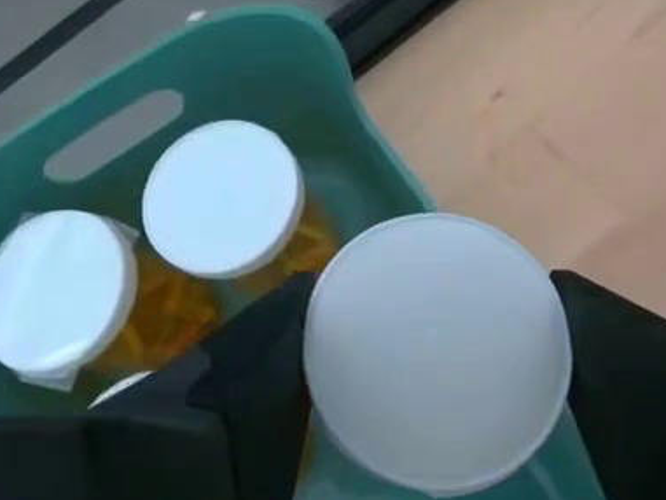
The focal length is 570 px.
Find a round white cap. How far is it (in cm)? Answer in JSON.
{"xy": [56, 289], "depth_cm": 14.8}
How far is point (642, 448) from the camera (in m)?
0.075
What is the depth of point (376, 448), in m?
0.087
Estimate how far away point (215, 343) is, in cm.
7.5
